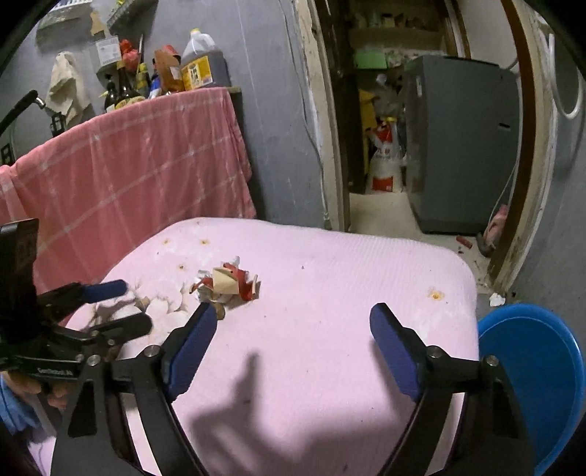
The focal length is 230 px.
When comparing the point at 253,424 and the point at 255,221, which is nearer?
the point at 253,424

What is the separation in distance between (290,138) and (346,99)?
2.796 feet

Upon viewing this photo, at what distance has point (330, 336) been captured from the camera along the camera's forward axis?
0.500 feet

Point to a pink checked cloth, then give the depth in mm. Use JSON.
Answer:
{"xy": [128, 165], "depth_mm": 303}

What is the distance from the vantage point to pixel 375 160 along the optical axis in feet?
4.449

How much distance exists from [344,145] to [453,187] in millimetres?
563

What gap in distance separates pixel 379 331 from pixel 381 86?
1.591 m

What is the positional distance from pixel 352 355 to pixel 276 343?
0.188 ft

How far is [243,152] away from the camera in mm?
597

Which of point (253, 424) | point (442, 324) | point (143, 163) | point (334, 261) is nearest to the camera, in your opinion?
point (253, 424)

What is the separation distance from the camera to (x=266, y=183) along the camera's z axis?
0.720 metres

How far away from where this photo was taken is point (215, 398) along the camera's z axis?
0.120m

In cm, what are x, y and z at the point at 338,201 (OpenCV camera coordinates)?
(15.0, -13.4, 69.5)

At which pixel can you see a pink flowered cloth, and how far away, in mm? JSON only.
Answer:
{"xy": [330, 311], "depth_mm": 172}

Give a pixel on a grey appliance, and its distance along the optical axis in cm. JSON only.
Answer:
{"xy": [462, 147], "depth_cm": 67.1}

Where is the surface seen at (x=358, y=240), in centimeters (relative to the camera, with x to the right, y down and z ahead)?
(7.8, -0.4, 25.1)

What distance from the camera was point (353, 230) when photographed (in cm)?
115.1

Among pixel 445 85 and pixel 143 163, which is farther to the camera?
pixel 445 85

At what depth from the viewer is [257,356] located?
0.491 feet

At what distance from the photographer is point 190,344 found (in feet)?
0.256

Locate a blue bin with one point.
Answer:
[531,385]
